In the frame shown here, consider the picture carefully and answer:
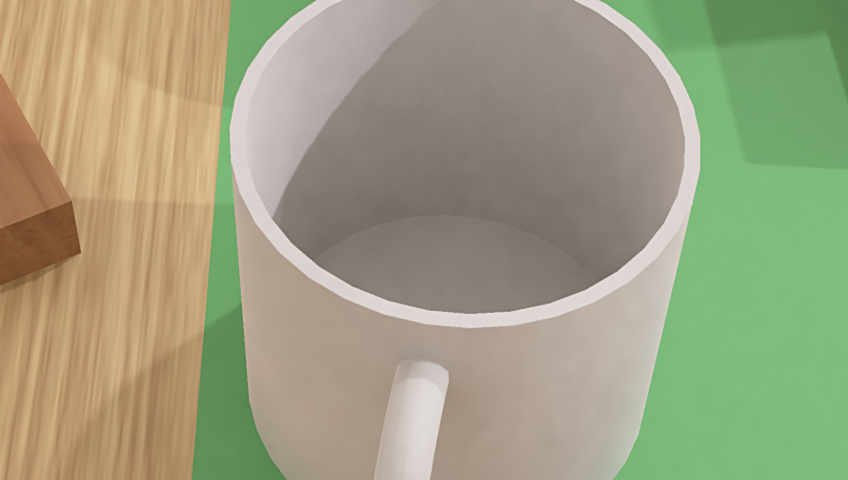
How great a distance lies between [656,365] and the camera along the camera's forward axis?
1.473 feet

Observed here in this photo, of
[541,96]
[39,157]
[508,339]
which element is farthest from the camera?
[39,157]

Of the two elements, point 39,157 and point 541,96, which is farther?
point 39,157

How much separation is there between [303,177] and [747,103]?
0.427 ft

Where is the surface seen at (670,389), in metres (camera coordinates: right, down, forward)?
(0.056, 0.034, 0.445)

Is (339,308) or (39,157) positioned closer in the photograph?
(339,308)

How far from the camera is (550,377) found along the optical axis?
36.9cm

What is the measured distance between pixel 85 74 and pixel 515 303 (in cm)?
13.0

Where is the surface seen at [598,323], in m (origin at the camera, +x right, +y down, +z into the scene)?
(0.032, 0.016, 0.362)

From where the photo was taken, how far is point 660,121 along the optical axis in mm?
395

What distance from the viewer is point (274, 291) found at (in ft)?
1.22

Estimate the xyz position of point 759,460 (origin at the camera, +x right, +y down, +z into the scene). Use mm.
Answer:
(75, 49, 435)

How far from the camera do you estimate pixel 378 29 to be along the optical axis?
410 mm

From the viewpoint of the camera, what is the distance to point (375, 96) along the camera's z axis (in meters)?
0.43

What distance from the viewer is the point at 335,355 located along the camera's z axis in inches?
14.56

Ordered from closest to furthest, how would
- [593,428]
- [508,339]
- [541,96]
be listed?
[508,339] < [593,428] < [541,96]

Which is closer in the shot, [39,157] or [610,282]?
[610,282]

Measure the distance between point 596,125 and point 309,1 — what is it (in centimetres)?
12.1

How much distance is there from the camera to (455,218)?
1.534 feet

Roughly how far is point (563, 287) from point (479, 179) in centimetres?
3.2

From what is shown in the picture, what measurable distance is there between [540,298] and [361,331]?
0.339 ft

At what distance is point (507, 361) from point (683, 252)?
12.0 centimetres

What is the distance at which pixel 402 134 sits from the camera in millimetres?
441
